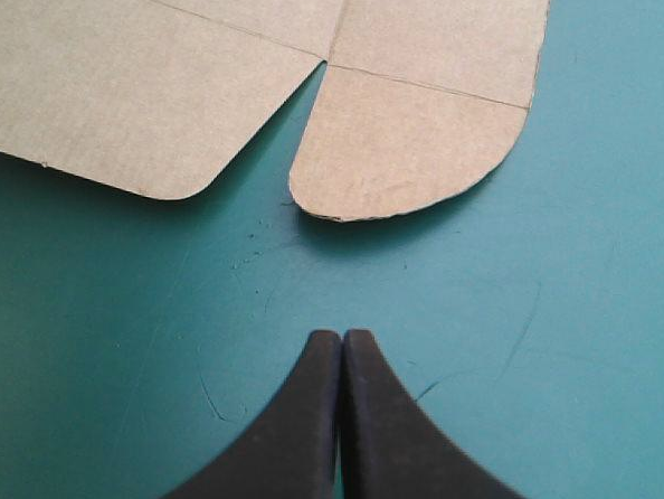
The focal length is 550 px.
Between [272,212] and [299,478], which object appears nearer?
[299,478]

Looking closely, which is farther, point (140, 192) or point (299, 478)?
point (140, 192)

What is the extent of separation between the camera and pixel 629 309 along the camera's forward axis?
0.236m

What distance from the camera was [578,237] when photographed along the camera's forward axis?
0.246 m

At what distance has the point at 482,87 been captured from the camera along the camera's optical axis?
10.56 inches

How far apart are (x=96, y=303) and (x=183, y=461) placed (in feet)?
0.248

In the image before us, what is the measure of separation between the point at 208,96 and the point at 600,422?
0.221 meters

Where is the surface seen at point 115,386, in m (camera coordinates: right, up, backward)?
(-0.087, -0.055, -0.228)

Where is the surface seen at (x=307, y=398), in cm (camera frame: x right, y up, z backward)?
(-0.4, -2.4, -9.0)

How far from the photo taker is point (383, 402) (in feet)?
0.293

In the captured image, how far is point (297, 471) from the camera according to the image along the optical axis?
7.0 centimetres

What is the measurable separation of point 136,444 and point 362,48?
8.22 inches

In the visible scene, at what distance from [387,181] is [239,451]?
0.588 ft

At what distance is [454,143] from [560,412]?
12.2 cm

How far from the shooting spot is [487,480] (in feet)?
0.227

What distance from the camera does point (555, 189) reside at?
0.831 ft

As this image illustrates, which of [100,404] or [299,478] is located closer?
[299,478]

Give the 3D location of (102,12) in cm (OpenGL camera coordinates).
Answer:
(-11.8, 12.1, -28.1)

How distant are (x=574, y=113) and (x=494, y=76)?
0.042m

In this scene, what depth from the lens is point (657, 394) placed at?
225 millimetres

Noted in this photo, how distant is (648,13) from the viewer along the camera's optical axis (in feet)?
0.933
